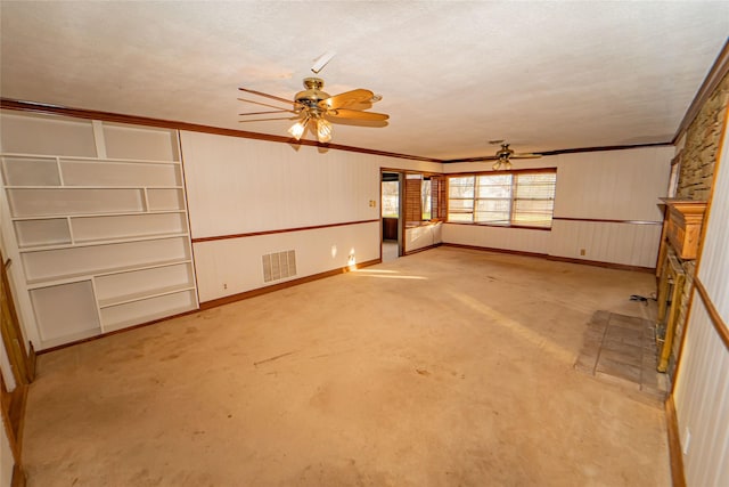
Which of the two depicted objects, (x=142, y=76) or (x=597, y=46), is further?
(x=142, y=76)

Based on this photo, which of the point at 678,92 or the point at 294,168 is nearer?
the point at 678,92

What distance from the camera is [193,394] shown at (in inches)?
96.3

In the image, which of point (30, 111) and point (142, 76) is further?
point (30, 111)

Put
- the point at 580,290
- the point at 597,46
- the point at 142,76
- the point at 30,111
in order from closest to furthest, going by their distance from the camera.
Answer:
the point at 597,46
the point at 142,76
the point at 30,111
the point at 580,290

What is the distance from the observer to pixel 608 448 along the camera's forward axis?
6.25 feet

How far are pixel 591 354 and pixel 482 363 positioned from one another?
110 centimetres

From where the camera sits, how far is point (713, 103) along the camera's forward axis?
2.43 metres

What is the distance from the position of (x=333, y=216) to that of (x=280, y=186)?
123 cm

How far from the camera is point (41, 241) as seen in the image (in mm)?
3143

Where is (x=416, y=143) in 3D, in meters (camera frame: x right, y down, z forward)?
(0.93, -1.80, 5.38)

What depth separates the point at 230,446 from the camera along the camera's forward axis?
196cm

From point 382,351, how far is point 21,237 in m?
3.84

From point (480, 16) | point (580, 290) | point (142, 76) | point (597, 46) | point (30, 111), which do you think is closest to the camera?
point (480, 16)

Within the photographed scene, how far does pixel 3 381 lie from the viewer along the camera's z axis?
86.0 inches

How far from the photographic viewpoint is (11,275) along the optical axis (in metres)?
2.84

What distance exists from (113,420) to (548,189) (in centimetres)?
858

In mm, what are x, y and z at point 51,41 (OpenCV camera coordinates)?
(-1809, -1167, 1735)

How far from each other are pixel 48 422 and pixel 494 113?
15.8ft

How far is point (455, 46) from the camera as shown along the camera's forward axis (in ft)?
6.04

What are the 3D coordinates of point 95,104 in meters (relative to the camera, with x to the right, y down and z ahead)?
(-2.63, -1.36, 2.93)

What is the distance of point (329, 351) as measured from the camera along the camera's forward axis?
306 centimetres

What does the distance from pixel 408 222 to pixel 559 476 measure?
6.27 m
